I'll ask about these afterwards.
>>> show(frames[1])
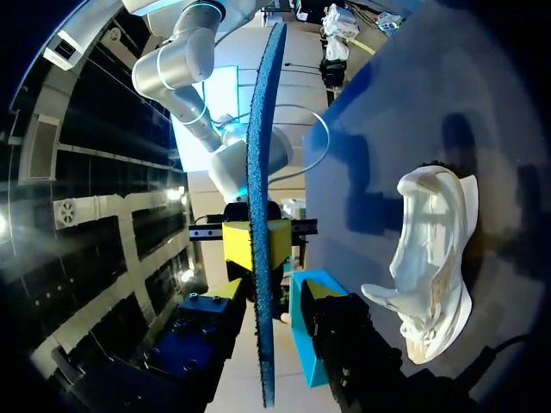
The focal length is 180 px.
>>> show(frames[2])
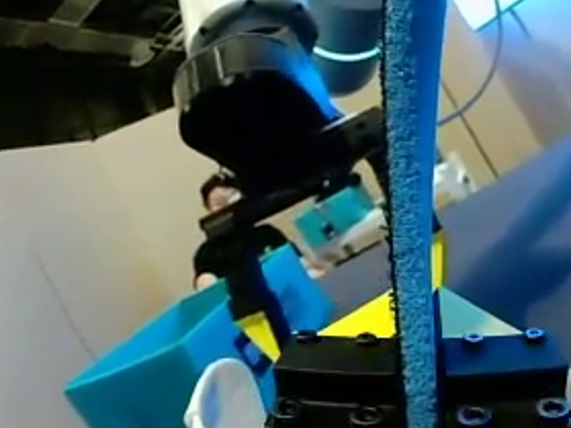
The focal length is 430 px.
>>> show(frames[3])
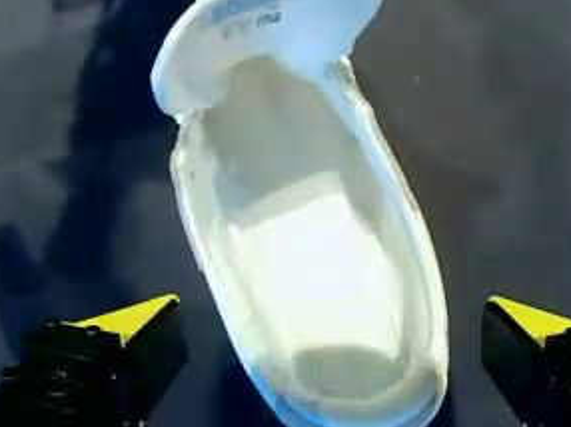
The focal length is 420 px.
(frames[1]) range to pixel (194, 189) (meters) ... 2.13
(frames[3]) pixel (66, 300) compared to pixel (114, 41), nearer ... pixel (66, 300)
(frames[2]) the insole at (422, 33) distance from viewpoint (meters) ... 0.05
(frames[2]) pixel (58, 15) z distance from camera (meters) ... 4.37
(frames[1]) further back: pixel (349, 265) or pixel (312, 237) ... pixel (312, 237)
